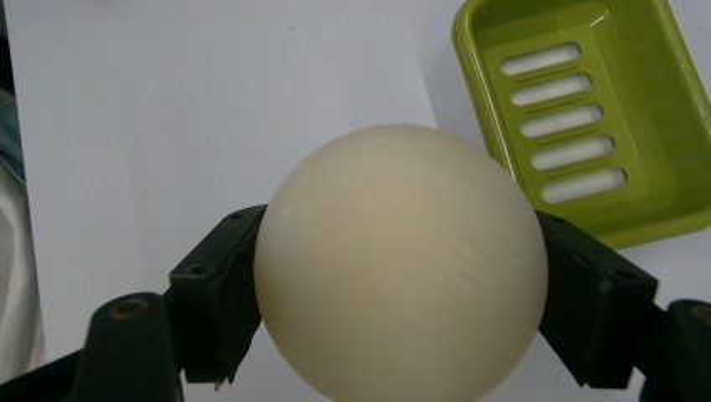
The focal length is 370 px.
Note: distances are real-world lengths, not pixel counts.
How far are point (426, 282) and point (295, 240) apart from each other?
2.7 cm

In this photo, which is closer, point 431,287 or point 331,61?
point 431,287

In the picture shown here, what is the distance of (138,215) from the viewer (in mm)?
202

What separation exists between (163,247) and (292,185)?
0.154 meters

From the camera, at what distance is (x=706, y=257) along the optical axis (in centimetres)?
17.4

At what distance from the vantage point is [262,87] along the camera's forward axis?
0.680 feet

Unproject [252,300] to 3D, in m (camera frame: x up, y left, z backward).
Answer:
(-0.023, 0.023, -0.083)

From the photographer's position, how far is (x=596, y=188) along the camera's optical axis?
180 millimetres

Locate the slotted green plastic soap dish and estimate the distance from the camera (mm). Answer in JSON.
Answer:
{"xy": [587, 109], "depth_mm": 185}

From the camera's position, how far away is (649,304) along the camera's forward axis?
0.065m

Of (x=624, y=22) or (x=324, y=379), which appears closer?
(x=324, y=379)

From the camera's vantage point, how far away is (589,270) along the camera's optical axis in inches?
2.75

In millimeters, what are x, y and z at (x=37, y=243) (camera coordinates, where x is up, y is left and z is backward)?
(-24, 178, -203)

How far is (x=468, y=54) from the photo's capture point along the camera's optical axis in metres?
0.164

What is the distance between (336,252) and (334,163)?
0.060ft

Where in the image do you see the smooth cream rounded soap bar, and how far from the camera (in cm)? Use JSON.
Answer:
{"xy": [401, 263], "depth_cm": 7.0}

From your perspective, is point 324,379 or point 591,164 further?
point 591,164

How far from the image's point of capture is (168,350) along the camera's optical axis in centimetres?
5.4

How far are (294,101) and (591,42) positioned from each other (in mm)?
159
